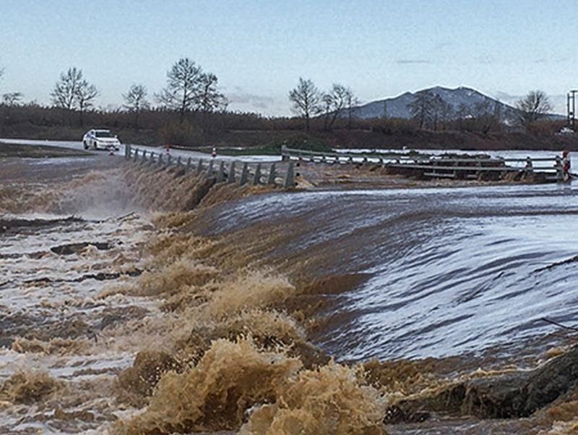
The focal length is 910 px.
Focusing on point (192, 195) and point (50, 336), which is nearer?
point (50, 336)

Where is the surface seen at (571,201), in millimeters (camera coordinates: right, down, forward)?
(6312, -355, 20234)

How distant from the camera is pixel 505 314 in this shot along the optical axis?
813 cm

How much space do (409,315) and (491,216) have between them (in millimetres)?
7471

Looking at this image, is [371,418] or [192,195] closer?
[371,418]

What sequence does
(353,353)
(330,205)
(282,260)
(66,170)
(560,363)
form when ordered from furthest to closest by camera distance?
(66,170) > (330,205) > (282,260) > (353,353) > (560,363)

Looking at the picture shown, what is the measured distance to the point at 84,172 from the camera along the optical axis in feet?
131

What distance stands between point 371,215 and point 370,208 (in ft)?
4.44

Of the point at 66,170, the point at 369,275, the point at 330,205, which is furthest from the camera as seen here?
the point at 66,170

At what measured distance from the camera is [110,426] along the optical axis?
7320mm

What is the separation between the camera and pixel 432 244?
484 inches

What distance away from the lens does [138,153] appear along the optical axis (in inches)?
1679

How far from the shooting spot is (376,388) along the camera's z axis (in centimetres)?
712

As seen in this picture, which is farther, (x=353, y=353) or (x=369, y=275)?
(x=369, y=275)

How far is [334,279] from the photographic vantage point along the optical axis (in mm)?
11539

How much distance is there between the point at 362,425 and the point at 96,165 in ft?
129

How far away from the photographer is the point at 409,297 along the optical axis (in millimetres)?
9812

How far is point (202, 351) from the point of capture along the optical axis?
29.5ft

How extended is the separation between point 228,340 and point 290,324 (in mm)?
1670

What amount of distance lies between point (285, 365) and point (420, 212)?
9.06m

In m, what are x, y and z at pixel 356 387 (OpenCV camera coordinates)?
(0.44, 1.11, 5.93)

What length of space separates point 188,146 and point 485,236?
58.2m

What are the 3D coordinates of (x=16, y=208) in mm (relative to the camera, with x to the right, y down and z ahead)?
(-10217, -352, 33969)
